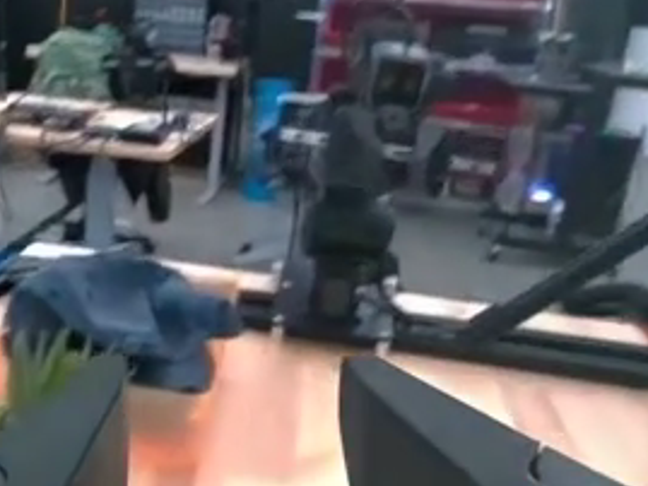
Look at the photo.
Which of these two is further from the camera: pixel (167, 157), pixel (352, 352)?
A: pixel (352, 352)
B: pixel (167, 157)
B
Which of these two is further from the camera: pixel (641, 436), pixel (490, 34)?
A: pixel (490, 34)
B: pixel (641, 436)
A
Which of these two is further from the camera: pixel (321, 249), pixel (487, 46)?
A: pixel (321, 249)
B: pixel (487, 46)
B
